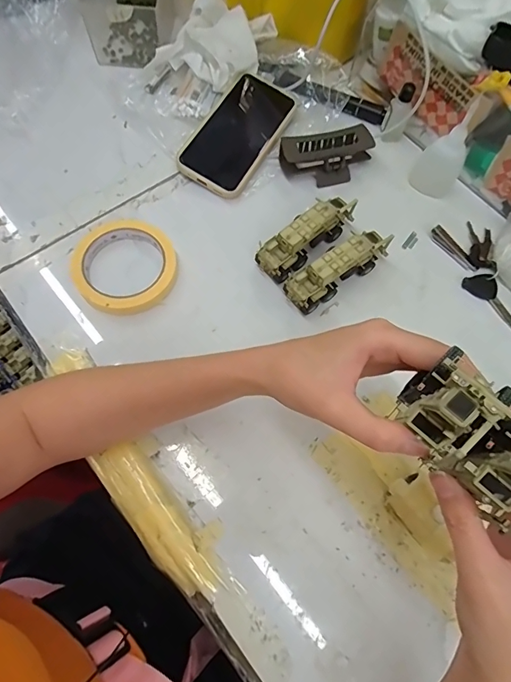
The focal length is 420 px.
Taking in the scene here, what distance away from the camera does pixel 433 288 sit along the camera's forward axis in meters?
0.435

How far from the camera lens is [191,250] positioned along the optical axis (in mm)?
452

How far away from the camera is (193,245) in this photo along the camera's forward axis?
456 mm

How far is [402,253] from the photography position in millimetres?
449

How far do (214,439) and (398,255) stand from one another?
10.69 inches

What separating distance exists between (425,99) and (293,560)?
1.590 feet

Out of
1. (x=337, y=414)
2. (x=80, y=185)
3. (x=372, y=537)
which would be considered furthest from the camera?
(x=80, y=185)

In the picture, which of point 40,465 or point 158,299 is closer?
point 40,465

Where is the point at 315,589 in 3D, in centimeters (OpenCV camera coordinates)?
(4.7, 19.5, 32.9)

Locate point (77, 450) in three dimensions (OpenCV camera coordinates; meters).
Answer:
(-0.139, 0.086, 0.325)

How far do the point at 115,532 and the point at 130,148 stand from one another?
0.433m

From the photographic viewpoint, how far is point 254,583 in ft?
1.077

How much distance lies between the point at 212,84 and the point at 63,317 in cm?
32.5

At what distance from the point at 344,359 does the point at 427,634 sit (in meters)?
0.245

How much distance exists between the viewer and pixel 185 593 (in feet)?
1.075

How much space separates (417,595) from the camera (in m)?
0.330

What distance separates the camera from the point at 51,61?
519mm

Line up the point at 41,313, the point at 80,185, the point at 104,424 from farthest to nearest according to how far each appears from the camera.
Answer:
the point at 80,185, the point at 41,313, the point at 104,424

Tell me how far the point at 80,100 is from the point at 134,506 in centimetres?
45.9

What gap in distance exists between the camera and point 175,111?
495 mm

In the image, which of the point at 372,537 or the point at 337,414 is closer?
the point at 337,414

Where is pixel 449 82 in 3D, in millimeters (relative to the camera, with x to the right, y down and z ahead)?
(200, -267, 434)

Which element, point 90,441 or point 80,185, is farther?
point 80,185
